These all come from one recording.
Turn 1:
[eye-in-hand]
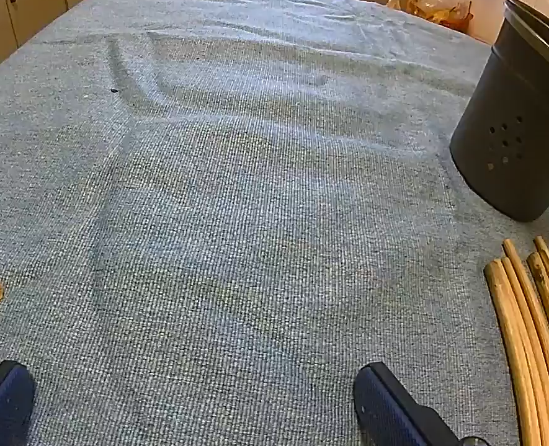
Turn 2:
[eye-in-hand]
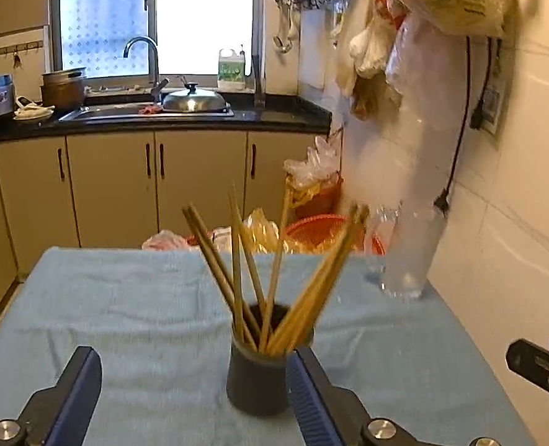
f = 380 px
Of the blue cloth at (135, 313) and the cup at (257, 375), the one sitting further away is the blue cloth.
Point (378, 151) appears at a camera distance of 1128 millimetres.
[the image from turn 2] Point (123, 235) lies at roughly 1561 millimetres from the camera.
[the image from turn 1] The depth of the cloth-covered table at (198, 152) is 156 millimetres.
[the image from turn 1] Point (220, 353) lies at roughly 102 millimetres from the camera.
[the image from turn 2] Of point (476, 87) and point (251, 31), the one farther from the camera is point (251, 31).
